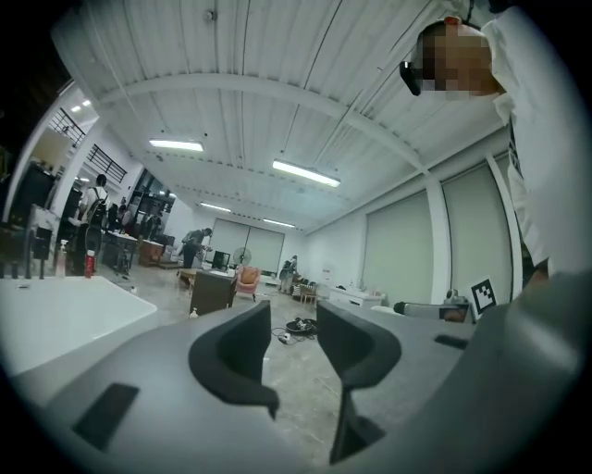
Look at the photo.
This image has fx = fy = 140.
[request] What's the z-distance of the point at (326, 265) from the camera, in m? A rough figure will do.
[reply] 4.25m
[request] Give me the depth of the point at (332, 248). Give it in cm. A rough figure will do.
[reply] 416cm
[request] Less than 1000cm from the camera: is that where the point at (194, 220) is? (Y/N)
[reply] Y
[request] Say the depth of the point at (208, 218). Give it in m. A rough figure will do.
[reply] 5.23m
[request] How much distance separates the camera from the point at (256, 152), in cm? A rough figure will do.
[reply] 232cm
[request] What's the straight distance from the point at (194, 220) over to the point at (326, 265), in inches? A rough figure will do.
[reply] 212in
